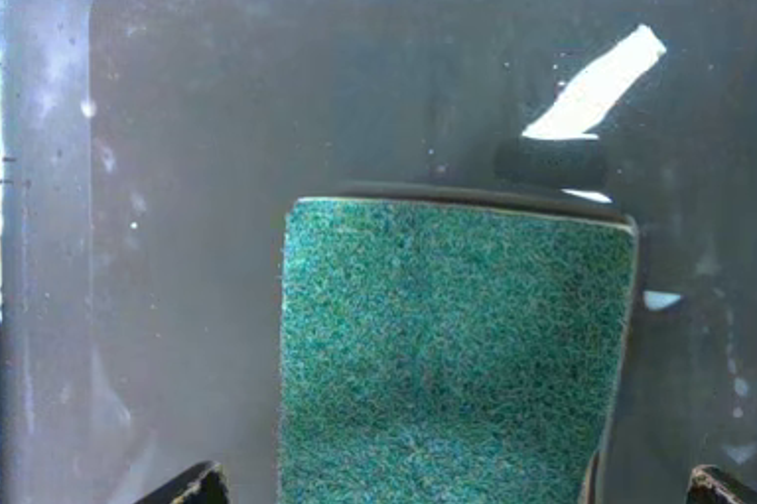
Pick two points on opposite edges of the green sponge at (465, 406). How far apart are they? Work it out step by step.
Physical size ≈ 5.3 cm
Edges: (280, 401), (609, 411)
Size in the image = √((609 - 280)² + (411 - 401)²) = 329 px
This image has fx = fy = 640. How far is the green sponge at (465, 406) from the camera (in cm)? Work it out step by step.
Distance from the camera = focal length · physical size / size in the image = 640 · 5.3 / 329 = 10.3 cm
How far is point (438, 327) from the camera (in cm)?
10.2
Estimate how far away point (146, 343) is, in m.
0.139
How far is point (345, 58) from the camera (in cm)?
12.7
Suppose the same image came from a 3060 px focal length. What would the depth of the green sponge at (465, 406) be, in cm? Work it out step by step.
Distance from the camera = focal length · physical size / size in the image = 3060 · 5.3 / 329 = 49.3 cm
